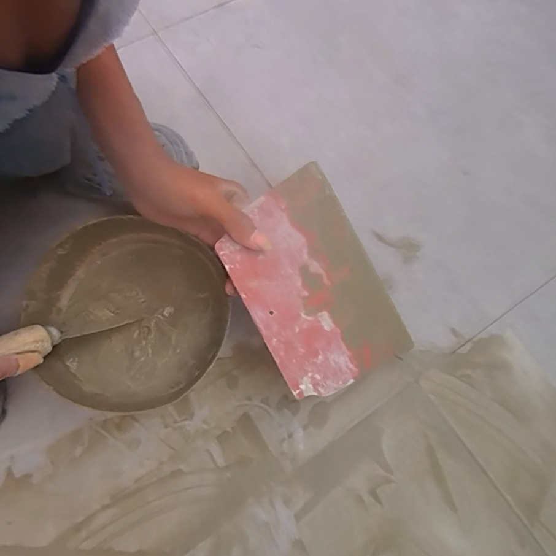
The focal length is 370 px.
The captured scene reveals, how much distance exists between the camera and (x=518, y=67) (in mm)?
555

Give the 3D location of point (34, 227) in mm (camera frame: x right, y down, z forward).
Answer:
(-288, -59, 441)

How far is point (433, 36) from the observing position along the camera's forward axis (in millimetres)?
580

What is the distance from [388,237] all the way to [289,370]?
8.81 inches

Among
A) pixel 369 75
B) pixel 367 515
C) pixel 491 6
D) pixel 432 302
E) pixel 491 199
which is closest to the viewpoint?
pixel 367 515

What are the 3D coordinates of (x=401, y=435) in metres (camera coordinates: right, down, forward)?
(0.126, 0.160, 0.380)

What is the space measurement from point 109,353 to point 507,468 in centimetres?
41.5

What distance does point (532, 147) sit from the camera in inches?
19.95

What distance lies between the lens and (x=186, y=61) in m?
0.535

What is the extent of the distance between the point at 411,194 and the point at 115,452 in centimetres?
44.5

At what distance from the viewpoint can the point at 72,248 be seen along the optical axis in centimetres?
37.7

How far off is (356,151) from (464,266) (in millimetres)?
199

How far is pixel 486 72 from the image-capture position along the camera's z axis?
553 millimetres

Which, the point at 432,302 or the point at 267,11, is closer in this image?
the point at 432,302

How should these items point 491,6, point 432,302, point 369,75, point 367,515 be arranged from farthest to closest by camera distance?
point 491,6 > point 369,75 > point 432,302 > point 367,515

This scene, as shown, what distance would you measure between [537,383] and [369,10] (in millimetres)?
591

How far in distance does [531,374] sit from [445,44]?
0.493 meters

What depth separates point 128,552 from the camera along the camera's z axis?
339 mm

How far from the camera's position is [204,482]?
1.176ft

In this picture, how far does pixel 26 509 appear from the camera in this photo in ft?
1.135

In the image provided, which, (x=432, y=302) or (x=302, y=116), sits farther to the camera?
(x=302, y=116)

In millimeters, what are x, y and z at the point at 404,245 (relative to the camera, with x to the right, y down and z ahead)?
(154, -40, 452)
